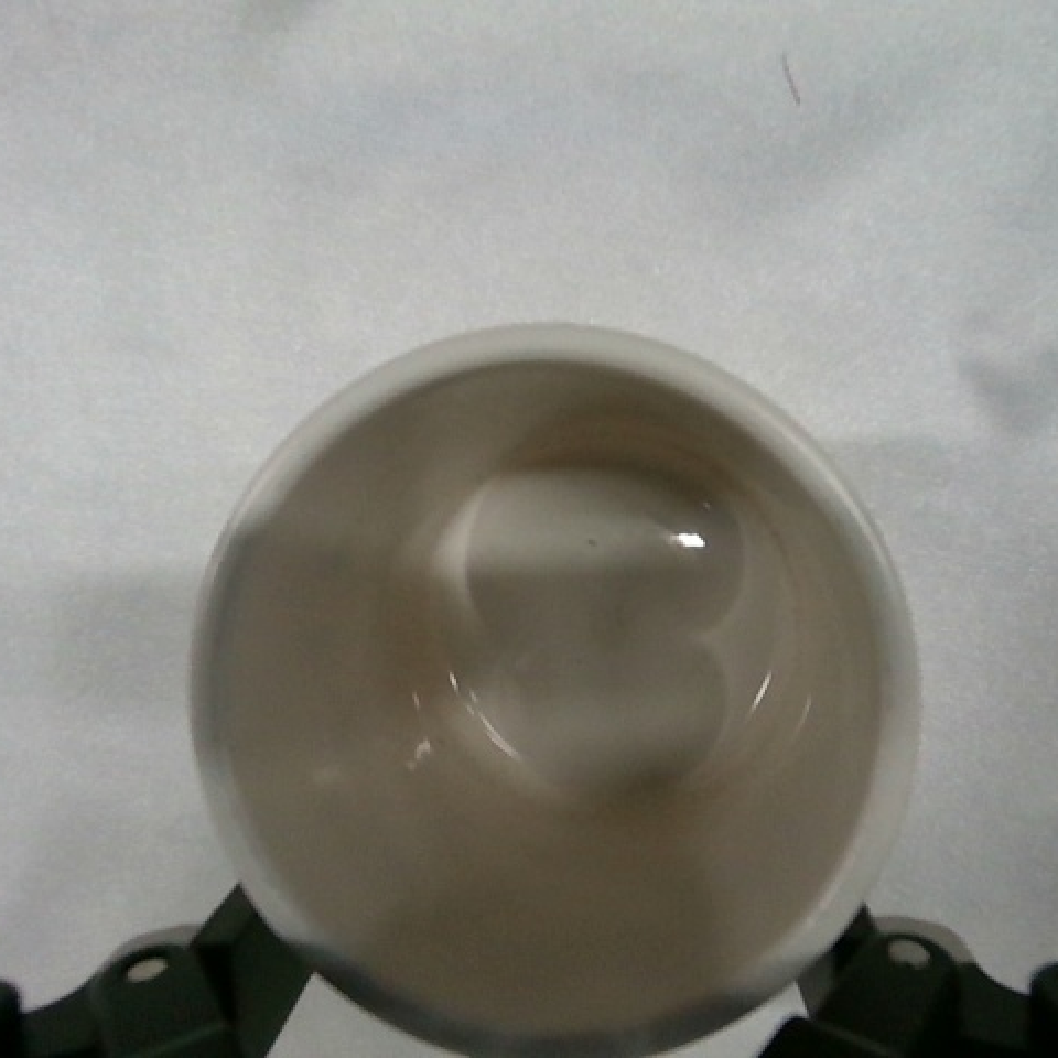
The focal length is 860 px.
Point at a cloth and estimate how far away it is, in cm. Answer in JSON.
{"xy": [990, 236], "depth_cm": 17.9}
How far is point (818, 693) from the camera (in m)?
0.165
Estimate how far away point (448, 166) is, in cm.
19.5
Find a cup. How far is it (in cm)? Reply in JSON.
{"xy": [554, 688], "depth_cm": 18.0}
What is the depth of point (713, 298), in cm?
18.8
